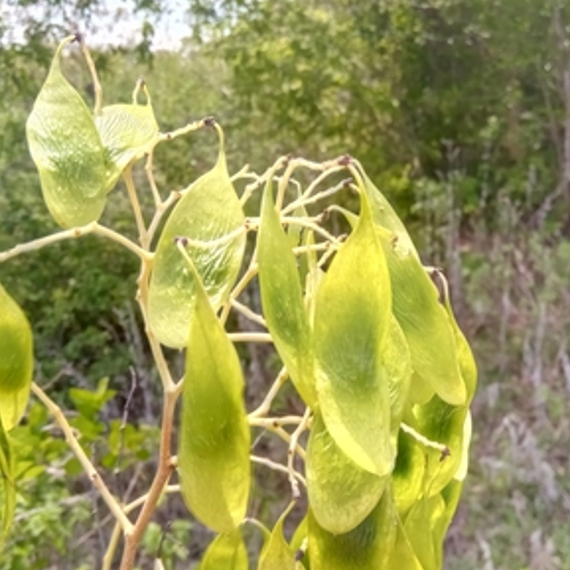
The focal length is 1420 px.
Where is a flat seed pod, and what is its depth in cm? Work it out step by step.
Position in the image: (356, 348)
Edges: (359, 466), (361, 198)
Size in pixels = √((361 - 359)² + (466 - 198)²) = 268 px
Real size ≈ 6.2 cm
Distance = focal length × real size / size in pixels = 1420 × 6.2 / 268 = 32.9 cm
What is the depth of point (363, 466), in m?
0.320
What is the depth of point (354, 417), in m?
0.325
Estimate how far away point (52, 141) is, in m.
0.382
